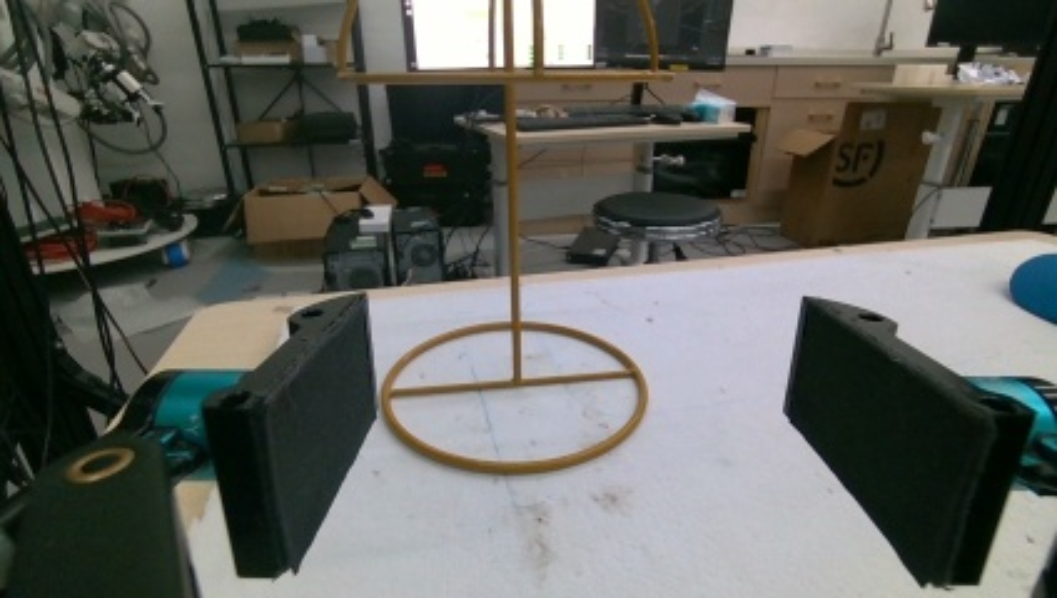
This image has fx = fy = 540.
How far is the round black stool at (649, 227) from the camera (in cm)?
128.4
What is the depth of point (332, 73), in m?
2.967
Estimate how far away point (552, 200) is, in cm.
222.2
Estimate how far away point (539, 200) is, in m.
2.215
